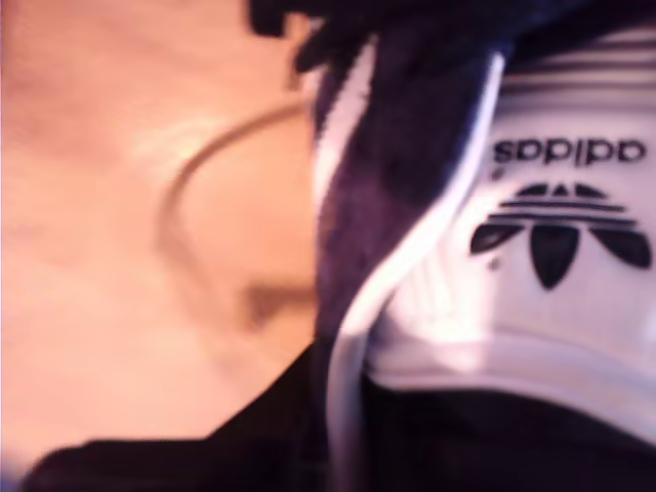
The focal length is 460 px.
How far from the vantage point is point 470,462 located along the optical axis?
2.13 inches

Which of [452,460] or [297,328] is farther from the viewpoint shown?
[297,328]

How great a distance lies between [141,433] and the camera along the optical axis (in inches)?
7.00

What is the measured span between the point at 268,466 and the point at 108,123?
12.2 centimetres

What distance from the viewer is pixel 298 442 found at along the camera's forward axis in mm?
82

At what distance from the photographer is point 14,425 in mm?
179

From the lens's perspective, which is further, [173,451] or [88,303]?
[88,303]

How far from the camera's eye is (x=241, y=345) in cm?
16.5

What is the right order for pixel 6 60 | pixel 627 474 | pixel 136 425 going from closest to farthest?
1. pixel 627 474
2. pixel 6 60
3. pixel 136 425

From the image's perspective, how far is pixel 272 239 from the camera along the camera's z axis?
152mm

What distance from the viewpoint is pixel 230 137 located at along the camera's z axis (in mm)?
143

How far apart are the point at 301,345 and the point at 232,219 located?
1.98 inches

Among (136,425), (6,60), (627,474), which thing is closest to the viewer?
(627,474)

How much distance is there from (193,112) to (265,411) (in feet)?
0.311

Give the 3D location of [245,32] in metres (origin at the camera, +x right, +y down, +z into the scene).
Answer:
(-0.025, -0.061, 0.134)

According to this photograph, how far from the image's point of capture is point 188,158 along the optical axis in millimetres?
146

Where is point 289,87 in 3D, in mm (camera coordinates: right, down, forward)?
(-13, -47, 138)

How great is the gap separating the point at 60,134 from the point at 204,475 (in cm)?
13.1

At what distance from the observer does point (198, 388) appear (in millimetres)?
171

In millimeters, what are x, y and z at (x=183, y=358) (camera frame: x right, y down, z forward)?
(-54, 40, 168)

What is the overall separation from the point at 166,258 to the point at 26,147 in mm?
55

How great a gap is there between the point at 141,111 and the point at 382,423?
0.115 metres

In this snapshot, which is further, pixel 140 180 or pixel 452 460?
pixel 140 180
